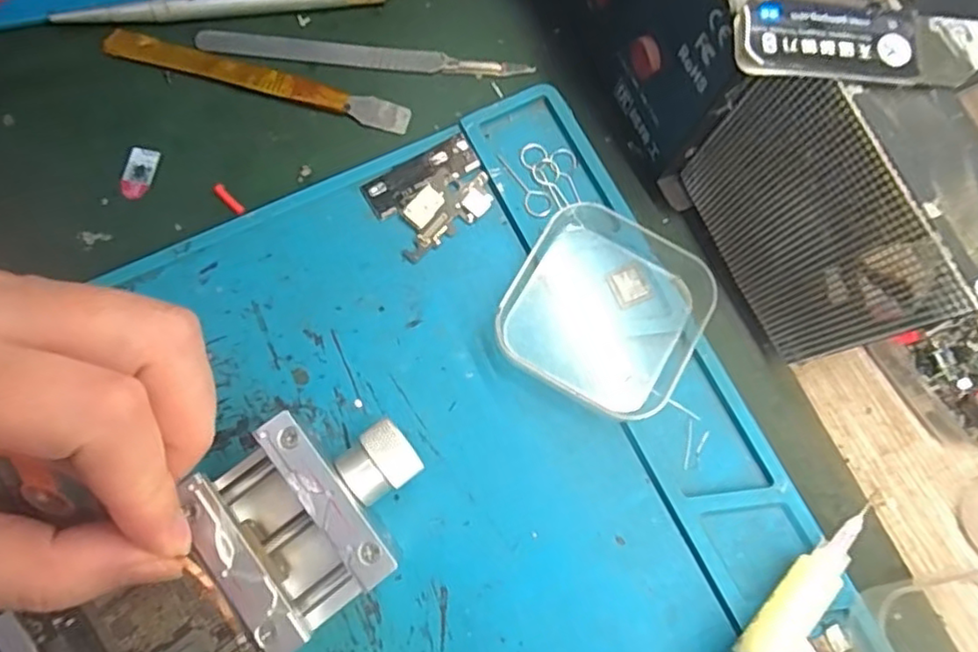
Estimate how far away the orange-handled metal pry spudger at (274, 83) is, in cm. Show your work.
Edge pixels: (106, 38), (410, 122)
Actual span parallel to the image plane ≈ 12.1 cm
Apparent span = sqrt((410 - 106)^2 + (122 - 38)^2) = 315 px
Focal length ≈ 640 px
Depth = focal length * actual span / apparent span = 640 * 12.1 / 315 = 24.6 cm
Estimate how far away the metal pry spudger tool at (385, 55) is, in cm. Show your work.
Edge pixels: (194, 40), (531, 74)
Actual span parallel to the image plane ≈ 13.3 cm
Apparent span = sqrt((531 - 194)^2 + (74 - 40)^2) = 339 px
Depth = focal length * actual span / apparent span = 640 * 13.3 / 339 = 25.1 cm
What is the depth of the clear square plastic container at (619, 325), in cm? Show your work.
Edge pixels: (522, 264), (692, 356)
Actual span parallel to the image plane ≈ 6.8 cm
Apparent span = sqrt((692 - 522)^2 + (356 - 264)^2) = 193 px
Depth = focal length * actual span / apparent span = 640 * 6.8 / 193 = 22.5 cm
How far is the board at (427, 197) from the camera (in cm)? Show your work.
Edge pixels: (375, 215), (476, 152)
Actual span parallel to the image plane ≈ 4.4 cm
Apparent span = sqrt((476 - 375)^2 + (215 - 152)^2) = 119 px
Depth = focal length * actual span / apparent span = 640 * 4.4 / 119 = 23.7 cm
